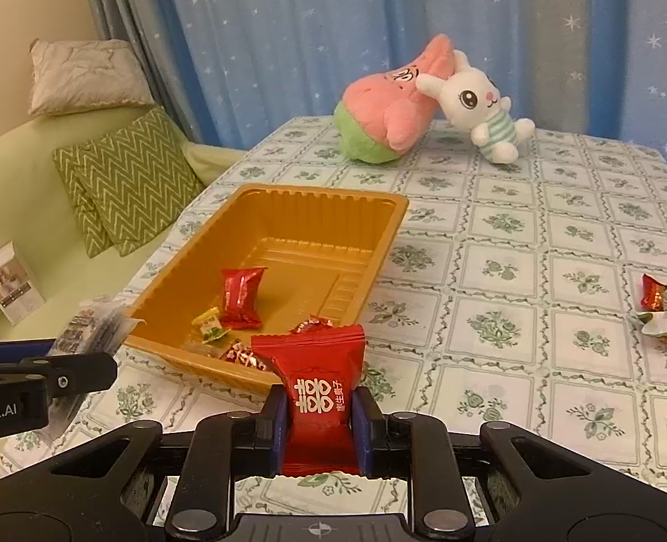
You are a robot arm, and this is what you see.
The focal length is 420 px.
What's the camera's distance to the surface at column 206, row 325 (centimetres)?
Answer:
Around 41.8 centimetres.
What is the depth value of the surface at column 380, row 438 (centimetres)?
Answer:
9.3 centimetres, roughly.
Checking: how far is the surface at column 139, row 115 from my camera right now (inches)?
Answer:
The camera is 51.8 inches from the surface at column 139, row 115.
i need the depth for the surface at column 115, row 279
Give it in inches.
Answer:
Somewhere near 43.7 inches.
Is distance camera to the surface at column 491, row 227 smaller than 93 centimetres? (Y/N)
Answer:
Y.
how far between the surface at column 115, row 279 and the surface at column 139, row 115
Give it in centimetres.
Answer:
Around 60.7 centimetres.
